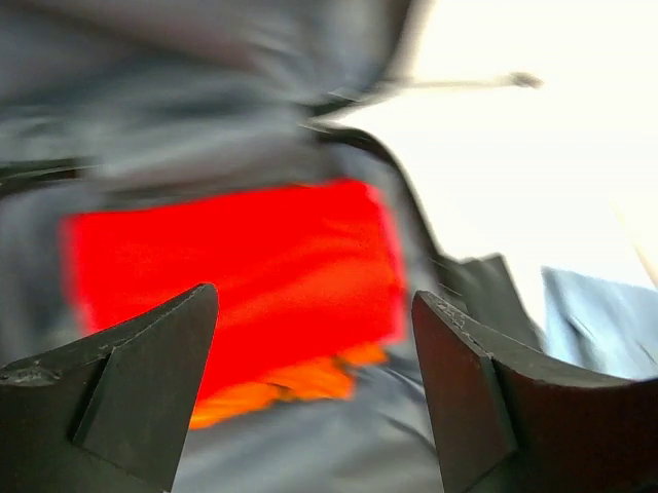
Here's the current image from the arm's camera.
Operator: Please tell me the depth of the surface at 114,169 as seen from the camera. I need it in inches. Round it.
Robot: Approx. 14 inches.
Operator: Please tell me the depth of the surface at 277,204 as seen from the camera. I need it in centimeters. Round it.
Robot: Approx. 40 centimeters.
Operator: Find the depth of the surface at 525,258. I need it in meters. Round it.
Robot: Approx. 0.64 meters.
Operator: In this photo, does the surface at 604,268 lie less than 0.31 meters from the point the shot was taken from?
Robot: No.
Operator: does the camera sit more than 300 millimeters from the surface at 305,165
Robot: Yes.
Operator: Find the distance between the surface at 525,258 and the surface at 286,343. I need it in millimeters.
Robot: Approx. 453 millimeters.
